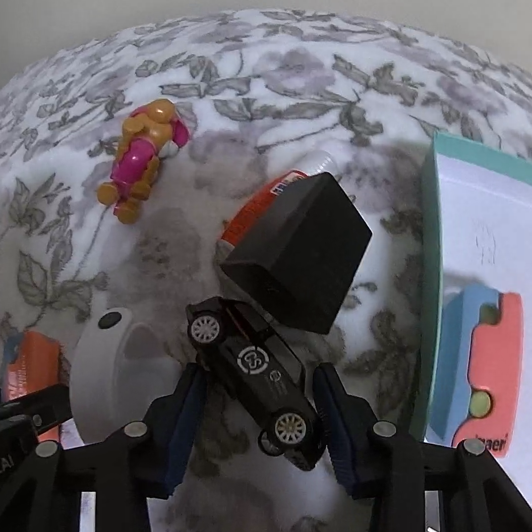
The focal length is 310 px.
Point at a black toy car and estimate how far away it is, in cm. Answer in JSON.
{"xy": [238, 344], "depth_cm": 10.4}
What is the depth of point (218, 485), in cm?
11.1
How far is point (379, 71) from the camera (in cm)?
19.5
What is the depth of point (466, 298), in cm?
10.5
